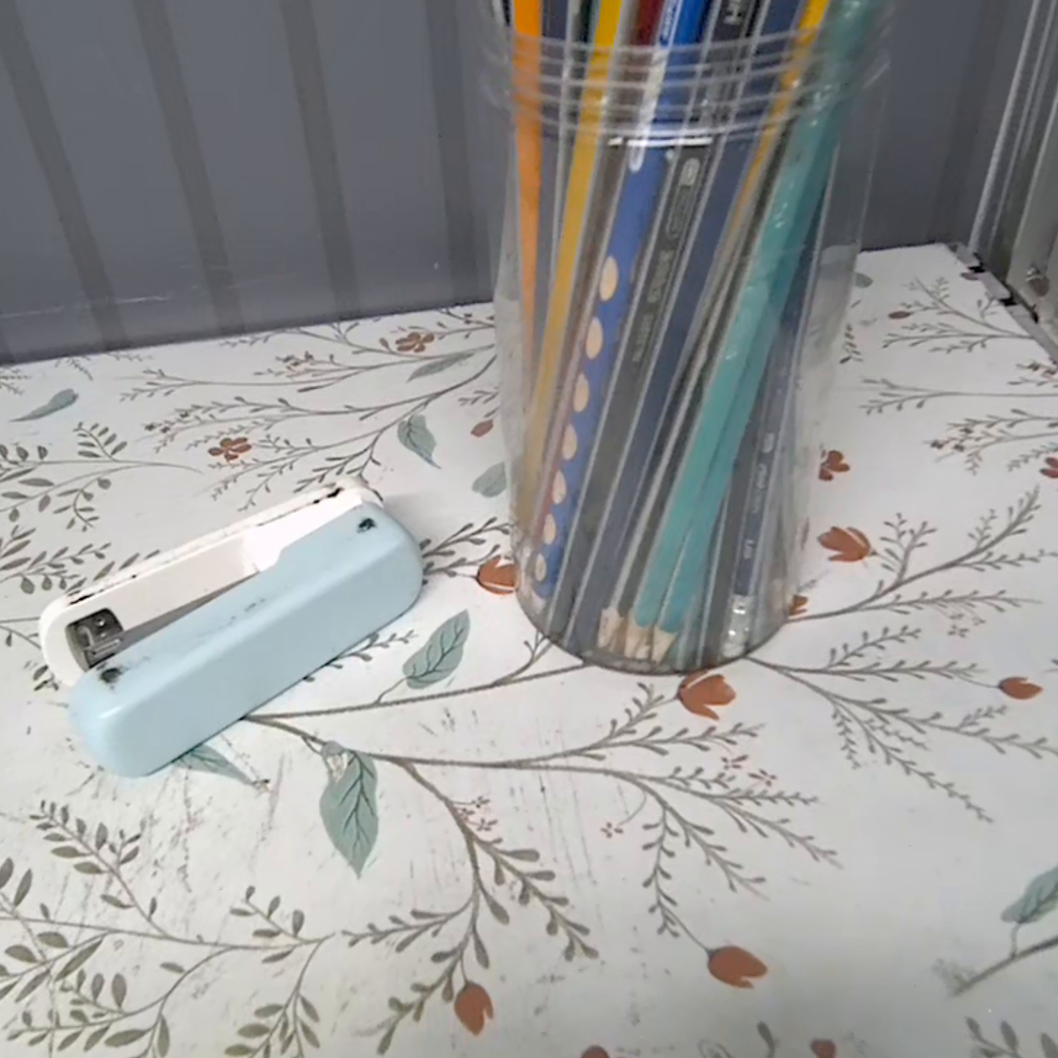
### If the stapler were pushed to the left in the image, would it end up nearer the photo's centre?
No.

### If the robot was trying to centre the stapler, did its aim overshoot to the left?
No.

